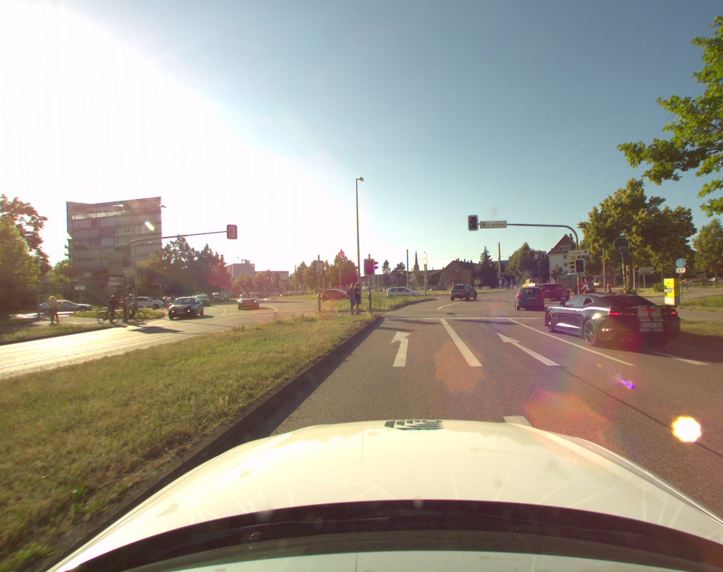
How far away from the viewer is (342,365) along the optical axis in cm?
697

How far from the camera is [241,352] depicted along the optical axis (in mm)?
7936

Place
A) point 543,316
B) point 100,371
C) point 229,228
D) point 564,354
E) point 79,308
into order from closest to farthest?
point 100,371
point 564,354
point 543,316
point 229,228
point 79,308

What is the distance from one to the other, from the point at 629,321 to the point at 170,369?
910cm

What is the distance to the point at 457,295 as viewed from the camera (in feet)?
109

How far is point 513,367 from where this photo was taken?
626cm

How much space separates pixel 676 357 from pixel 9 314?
36.9 meters

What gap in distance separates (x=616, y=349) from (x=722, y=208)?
4.54 meters

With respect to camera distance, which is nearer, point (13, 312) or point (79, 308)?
point (13, 312)

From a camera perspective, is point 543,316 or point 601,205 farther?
point 601,205

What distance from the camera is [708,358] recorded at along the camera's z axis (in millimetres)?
6359

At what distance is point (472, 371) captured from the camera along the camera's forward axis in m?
6.16

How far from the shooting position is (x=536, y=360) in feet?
22.1

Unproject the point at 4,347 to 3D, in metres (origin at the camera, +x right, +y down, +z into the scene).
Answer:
(-12.58, 2.19, 14.58)

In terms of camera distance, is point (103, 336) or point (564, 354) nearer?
point (564, 354)

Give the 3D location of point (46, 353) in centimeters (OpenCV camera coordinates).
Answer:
(-906, 196, 1174)

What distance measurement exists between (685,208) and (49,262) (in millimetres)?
79999

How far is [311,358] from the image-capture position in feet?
22.8

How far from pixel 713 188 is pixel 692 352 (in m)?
4.82

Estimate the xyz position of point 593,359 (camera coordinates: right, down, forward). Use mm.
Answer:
(4760, 1490, 6598)

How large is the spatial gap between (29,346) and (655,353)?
2024cm

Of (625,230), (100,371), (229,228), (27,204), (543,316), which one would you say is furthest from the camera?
(27,204)

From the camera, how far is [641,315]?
704 cm
